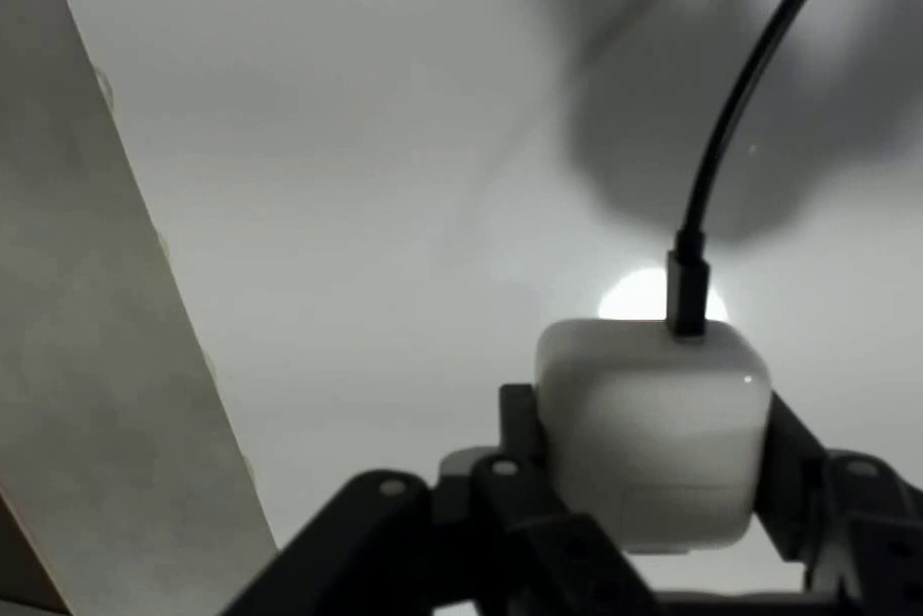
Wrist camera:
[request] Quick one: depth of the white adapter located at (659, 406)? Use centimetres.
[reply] Approximately 13.9 centimetres.
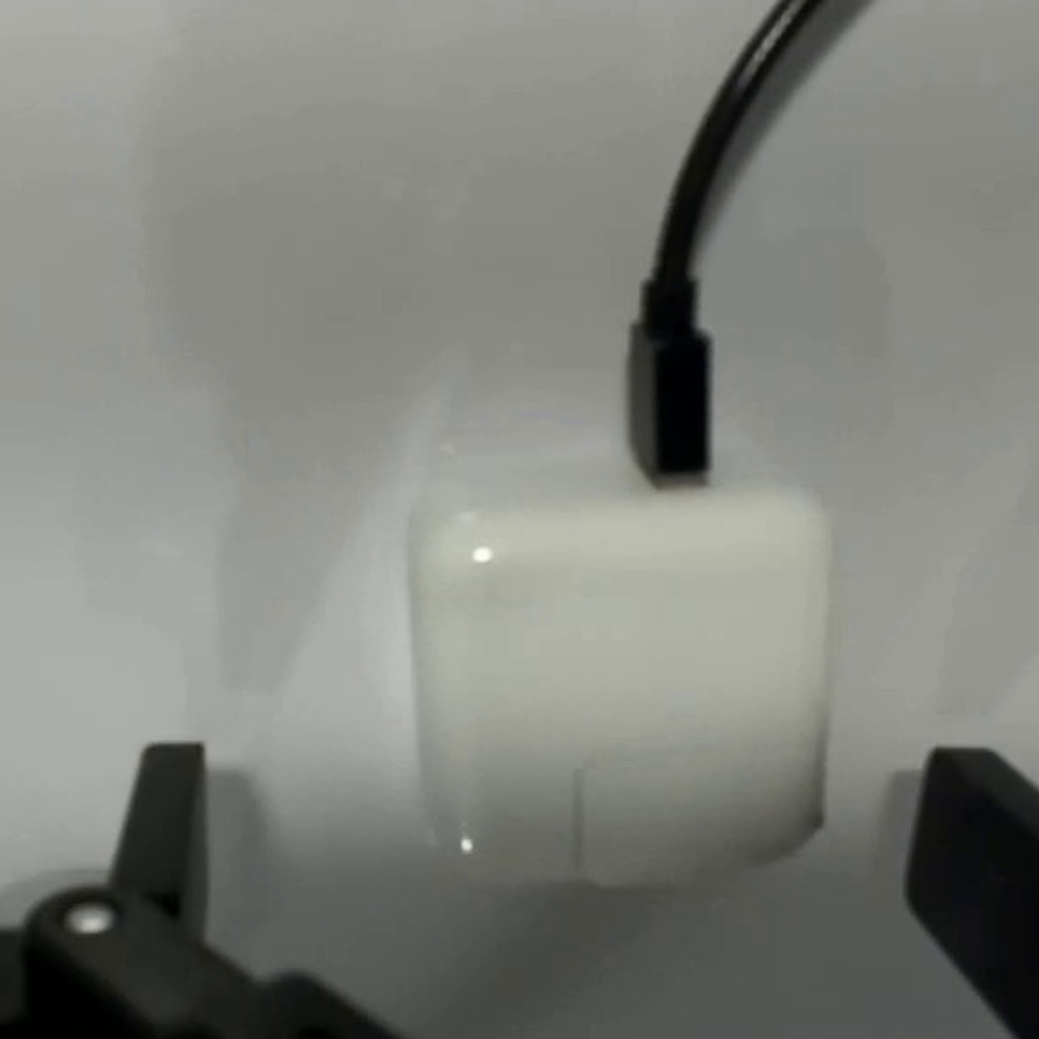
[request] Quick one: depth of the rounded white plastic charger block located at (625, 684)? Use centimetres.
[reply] Approximately 14.7 centimetres.
